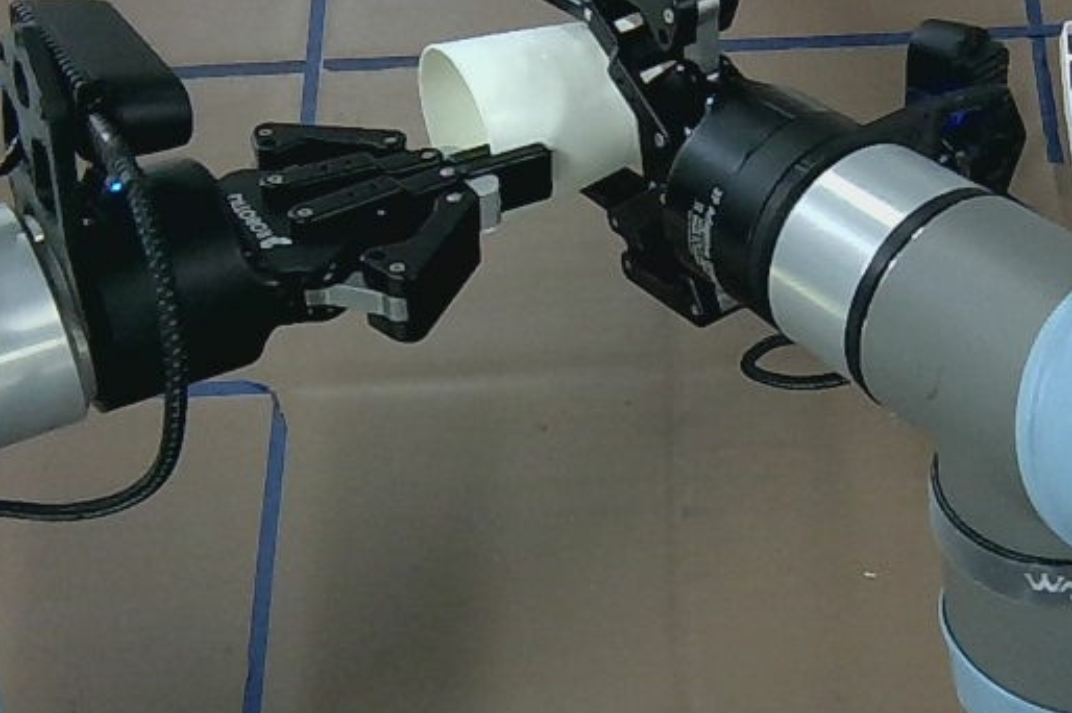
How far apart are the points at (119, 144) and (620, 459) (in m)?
0.488
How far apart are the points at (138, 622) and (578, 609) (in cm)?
25.4
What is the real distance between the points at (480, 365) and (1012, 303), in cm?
52.3
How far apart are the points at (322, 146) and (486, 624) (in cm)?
35.9
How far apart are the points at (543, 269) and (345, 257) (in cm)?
42.8
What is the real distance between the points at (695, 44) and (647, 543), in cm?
38.7
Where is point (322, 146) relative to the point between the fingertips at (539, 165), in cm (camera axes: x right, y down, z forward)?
-8.0, -0.5, -1.5
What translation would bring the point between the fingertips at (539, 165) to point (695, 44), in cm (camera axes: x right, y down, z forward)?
5.9, -3.6, -4.5
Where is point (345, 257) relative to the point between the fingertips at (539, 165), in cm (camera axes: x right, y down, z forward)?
-6.0, 4.2, -7.1
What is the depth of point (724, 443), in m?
0.865
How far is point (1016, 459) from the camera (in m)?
0.404
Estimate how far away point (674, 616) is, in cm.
82.3
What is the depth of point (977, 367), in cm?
41.1
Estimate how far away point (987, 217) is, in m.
0.434
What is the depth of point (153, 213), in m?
0.465
